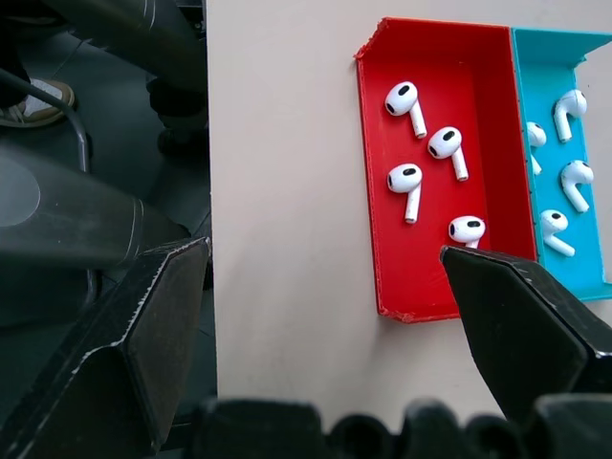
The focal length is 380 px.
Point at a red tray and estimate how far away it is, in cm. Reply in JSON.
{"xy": [460, 67], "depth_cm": 22.3}
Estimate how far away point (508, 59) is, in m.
0.197
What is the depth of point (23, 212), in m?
0.282
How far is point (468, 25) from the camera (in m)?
0.192
